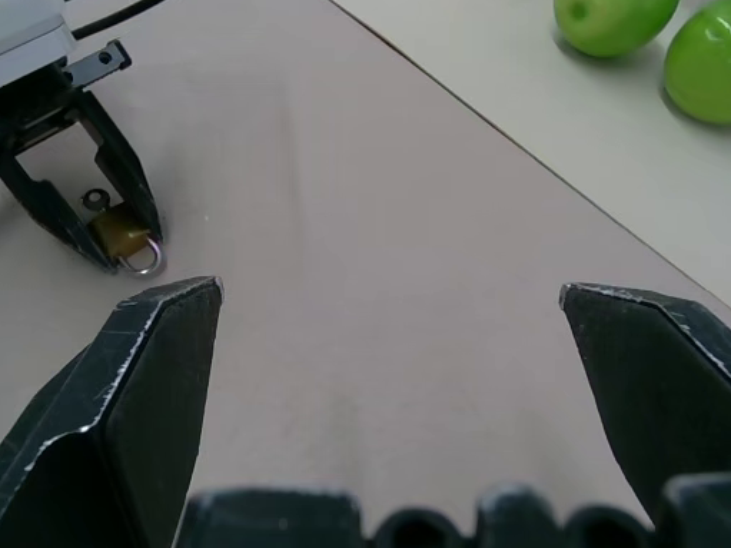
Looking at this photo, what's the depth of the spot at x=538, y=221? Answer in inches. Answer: Estimated at 12.0 in.
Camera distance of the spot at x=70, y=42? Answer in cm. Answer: It's about 20.3 cm away.
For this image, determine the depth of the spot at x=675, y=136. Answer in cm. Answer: Maybe 35.4 cm.
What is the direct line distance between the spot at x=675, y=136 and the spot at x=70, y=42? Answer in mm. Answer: It's about 339 mm.
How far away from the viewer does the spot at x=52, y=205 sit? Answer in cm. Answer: It's 24.1 cm away.
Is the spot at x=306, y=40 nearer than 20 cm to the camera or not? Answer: No
